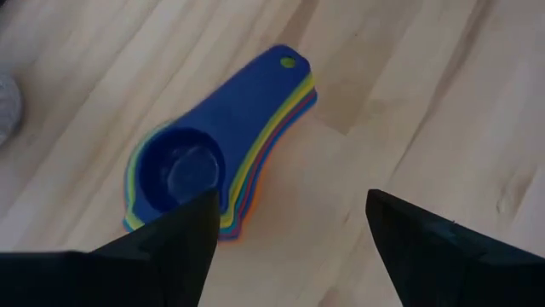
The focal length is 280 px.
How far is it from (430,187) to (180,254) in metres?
0.205

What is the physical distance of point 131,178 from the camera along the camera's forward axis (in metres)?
0.156

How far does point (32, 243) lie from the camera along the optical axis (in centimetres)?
22.3

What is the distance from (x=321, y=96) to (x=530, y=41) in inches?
7.15

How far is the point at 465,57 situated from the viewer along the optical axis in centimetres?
23.0

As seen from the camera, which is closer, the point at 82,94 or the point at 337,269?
the point at 337,269

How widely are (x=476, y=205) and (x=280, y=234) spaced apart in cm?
15.2

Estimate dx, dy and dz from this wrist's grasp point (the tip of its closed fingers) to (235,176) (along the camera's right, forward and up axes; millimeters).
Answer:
(-32, 42, 8)

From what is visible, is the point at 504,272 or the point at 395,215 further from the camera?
the point at 395,215

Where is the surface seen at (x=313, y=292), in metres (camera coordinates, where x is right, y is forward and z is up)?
(0.029, 0.205, -0.101)

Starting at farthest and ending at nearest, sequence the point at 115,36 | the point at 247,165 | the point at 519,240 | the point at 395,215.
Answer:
the point at 115,36
the point at 519,240
the point at 247,165
the point at 395,215

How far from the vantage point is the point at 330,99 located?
0.230 meters

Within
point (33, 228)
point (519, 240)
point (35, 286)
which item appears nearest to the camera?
point (35, 286)

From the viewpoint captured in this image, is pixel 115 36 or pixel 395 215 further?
pixel 115 36

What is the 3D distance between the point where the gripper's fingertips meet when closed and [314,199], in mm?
111

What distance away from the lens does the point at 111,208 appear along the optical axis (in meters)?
0.224

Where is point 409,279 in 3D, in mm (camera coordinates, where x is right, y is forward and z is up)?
(40, 81, -36)

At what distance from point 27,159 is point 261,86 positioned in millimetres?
222

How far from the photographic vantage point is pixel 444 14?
23.8cm

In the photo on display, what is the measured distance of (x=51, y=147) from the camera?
236 millimetres

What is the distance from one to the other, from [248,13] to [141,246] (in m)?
0.240

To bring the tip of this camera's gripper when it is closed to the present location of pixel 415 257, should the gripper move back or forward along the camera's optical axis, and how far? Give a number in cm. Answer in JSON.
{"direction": "back", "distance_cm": 3.2}

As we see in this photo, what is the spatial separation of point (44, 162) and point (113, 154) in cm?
6.2

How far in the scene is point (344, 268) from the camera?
0.679ft

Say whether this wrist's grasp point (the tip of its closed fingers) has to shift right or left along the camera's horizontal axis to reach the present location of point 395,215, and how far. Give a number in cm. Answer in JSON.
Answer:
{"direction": "right", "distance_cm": 2.8}

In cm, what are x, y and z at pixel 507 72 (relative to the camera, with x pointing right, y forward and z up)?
(19.3, 22.6, 7.0)

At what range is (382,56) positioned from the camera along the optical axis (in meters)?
0.234
